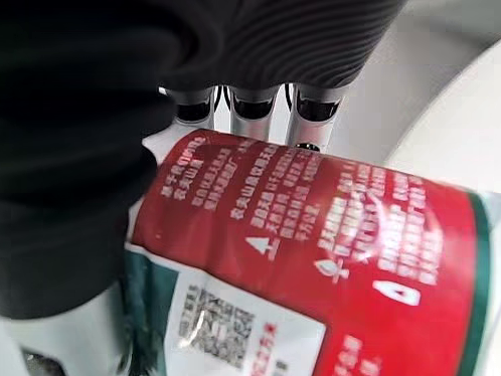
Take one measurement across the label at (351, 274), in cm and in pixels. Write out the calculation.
Actual size ≈ 6.8 cm
Edge pixels: (180, 273), (488, 276)
Size in the image = √((488 − 180)² + (276 − 273)²) = 308 px
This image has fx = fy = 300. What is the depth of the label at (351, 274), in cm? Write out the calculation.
Depth = focal length × actual size ÷ size in the image = 300 × 6.8 ÷ 308 = 6.6 cm
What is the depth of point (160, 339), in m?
0.077
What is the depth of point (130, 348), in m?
0.084
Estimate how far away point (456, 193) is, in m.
0.078
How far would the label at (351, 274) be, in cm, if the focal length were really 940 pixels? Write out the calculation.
Depth = focal length × actual size ÷ size in the image = 940 × 6.8 ÷ 308 = 20.8 cm
